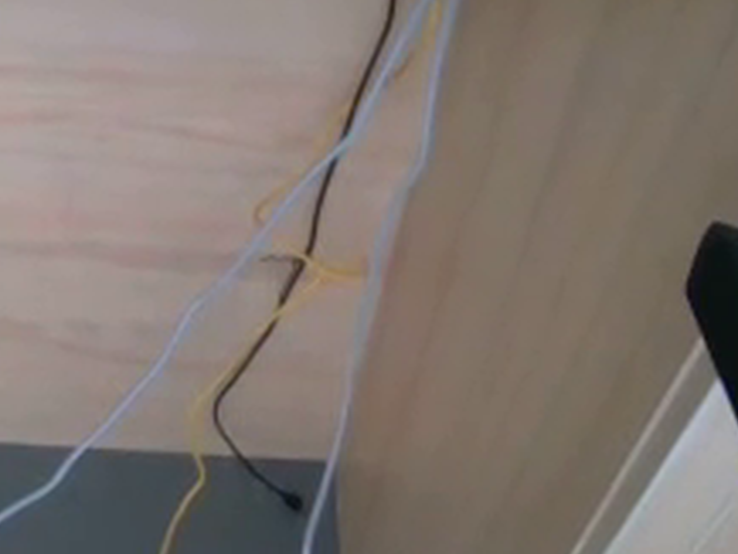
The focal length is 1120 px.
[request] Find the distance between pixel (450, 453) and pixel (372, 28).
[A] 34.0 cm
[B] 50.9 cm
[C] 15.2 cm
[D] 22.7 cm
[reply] [A] 34.0 cm
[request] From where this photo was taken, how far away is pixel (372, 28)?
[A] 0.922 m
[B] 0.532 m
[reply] [A] 0.922 m
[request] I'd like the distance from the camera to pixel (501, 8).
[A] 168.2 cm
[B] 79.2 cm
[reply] [B] 79.2 cm
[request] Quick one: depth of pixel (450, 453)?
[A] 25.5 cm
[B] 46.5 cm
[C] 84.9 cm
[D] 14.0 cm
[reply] [C] 84.9 cm
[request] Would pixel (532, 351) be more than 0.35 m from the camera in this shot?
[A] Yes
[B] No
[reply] [A] Yes
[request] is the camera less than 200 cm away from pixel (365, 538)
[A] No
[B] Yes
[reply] [B] Yes
